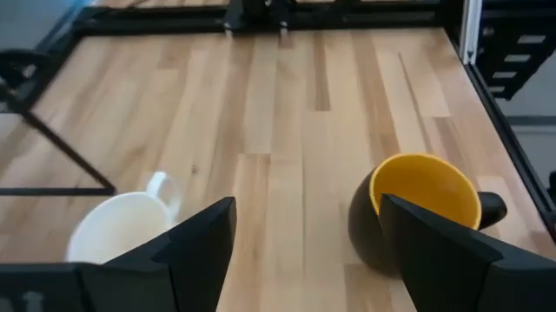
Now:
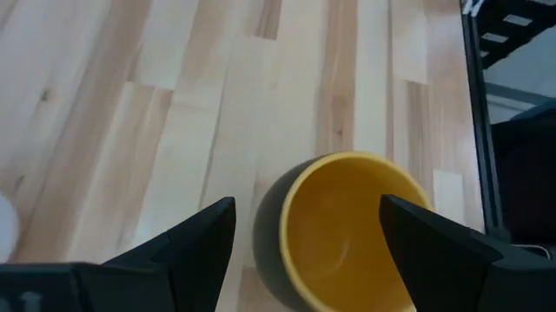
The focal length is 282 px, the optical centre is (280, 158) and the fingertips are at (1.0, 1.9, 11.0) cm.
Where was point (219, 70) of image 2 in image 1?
[296, 136]
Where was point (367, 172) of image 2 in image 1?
[420, 171]
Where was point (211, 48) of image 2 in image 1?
[288, 124]
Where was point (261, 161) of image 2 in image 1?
[339, 188]
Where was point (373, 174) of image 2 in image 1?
[425, 173]
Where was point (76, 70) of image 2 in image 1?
[208, 152]
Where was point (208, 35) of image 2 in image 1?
[284, 116]
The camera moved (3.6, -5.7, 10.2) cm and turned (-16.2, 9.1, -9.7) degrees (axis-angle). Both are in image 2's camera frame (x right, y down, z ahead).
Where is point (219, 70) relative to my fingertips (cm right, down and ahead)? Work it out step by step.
Match in image 1: (296, 136)
Lens distortion: small
Corrected for the turn = (296, 136) rotated by (16.2, -9.1, 9.7) degrees = (261, 51)
Disparity in x = 261 - 219 = 42 px
Pixels from centre = 261 - 280 = -19 px
Depth = (focal length · move right - pixels from centre · move ahead) / disparity = (282 · 3.6 - (-19) · 10.2) / 42 = (1015.2 - (-193.8)) / 42 = 1209 / 42 = 28.8 cm
Right of the camera = (x - centre x) · depth / focal length = (219 - 280) · 28.8 / 282 = -6.2 cm
Down from the camera = (y - centre y) · depth / focal length = (70 - 158) · 28.8 / 282 = -9.0 cm
Offset = (right, down, depth) - fingertips = (-6.2, -9.0, 28.8) - (1.0, 1.9, 11.0) = (-7.2, -10.9, 17.8) cm
Is that point where the fingertips would close? no
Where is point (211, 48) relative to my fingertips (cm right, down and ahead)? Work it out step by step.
Match in image 1: (288, 124)
Lens distortion: small
Corrected for the turn = (288, 124) rotated by (16.2, -9.1, 9.7) degrees = (255, 36)
Disparity in x = 255 - 211 = 44 px
Pixels from centre = 255 - 280 = -25 px
Depth = (focal length · move right - pixels from centre · move ahead) / disparity = (282 · 3.6 - (-25) · 10.2) / 44 = (1015.2 - (-255)) / 44 = 1270.2 / 44 = 28.9 cm
Right of the camera ≈ -7.2 cm
Down from the camera ≈ -11.4 cm
Offset = (right, down, depth) - fingertips = (-7.2, -11.4, 28.9) - (1.0, 1.9, 11.0) = (-8.2, -13.3, 17.9) cm
Is that point where the fingertips would close? no
